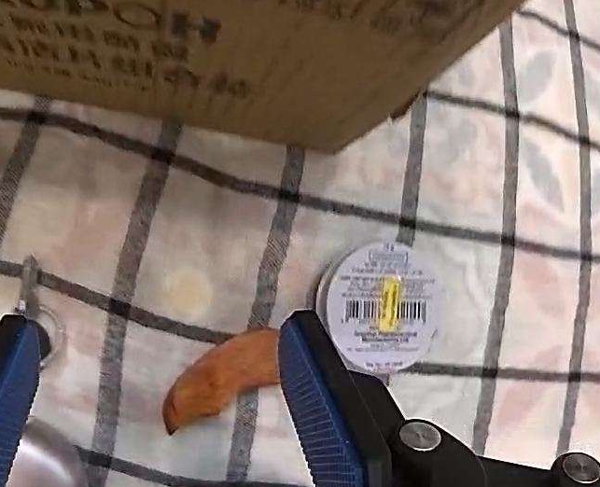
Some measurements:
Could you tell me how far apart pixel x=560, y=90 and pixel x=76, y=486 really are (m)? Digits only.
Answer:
0.285
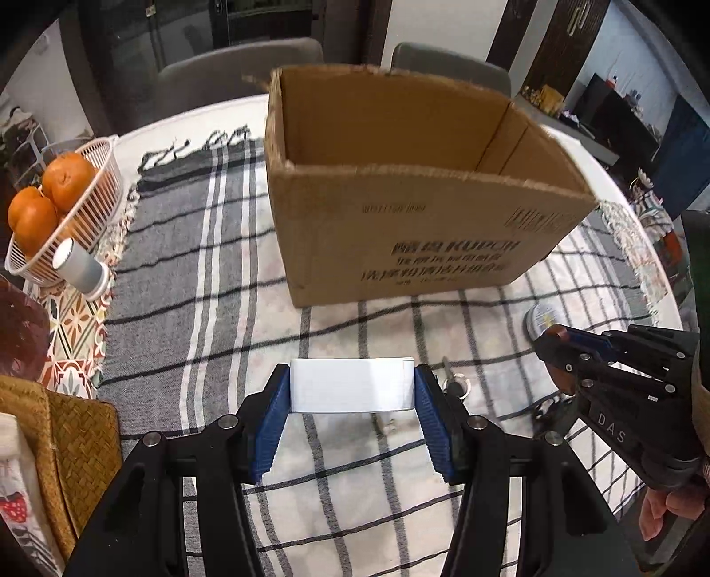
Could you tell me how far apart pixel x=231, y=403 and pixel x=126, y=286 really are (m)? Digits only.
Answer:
0.180
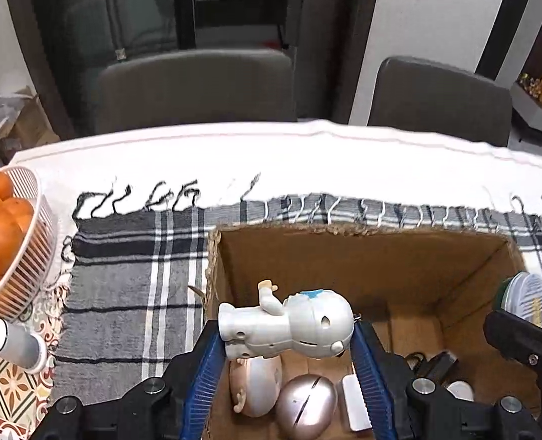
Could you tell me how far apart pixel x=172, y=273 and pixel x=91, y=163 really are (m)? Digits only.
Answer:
0.279
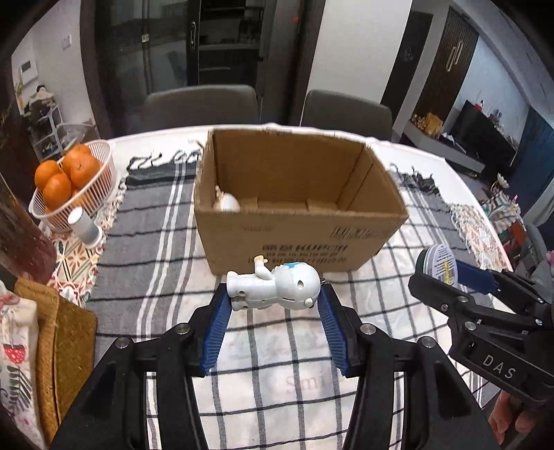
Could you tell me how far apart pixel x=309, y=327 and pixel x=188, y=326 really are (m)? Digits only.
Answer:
0.232
